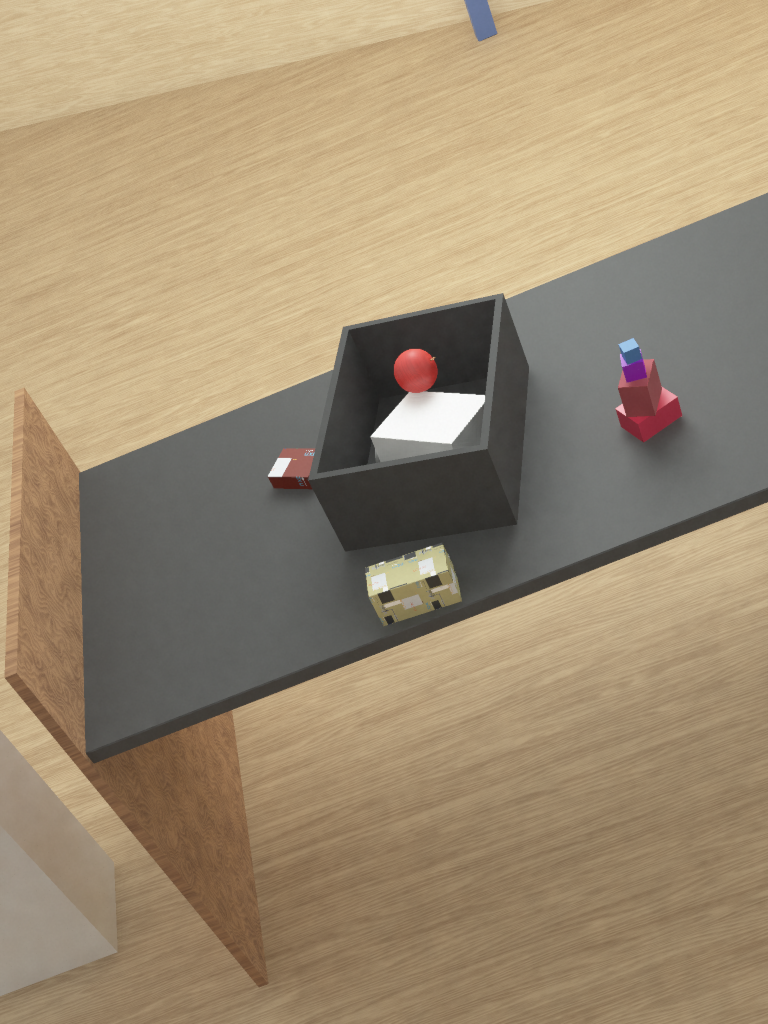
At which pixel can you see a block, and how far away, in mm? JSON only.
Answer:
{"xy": [641, 392], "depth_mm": 2262}

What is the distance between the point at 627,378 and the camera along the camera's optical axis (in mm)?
2264

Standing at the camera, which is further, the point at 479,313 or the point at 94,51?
the point at 94,51

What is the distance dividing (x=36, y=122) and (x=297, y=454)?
4206mm

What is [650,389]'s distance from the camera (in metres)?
2.266

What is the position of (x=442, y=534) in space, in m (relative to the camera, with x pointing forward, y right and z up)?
(2.319, 0.096, -0.037)

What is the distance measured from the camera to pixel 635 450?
90.97 inches

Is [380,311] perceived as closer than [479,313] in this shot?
No

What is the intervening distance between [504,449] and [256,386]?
200.1cm

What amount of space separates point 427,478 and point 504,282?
200.7 cm

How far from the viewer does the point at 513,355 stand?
2.451m

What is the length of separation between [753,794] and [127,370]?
2.566 meters

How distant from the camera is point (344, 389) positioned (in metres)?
2.462

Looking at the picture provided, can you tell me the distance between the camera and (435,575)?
7.086ft

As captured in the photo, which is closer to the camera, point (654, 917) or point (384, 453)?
point (384, 453)

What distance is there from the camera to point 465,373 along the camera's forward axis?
2.572 meters

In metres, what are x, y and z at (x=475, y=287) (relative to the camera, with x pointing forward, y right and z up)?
(4.154, 0.269, 0.660)

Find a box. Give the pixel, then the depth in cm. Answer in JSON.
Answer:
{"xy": [292, 469], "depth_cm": 253.2}

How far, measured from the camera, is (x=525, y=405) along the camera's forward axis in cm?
248.0
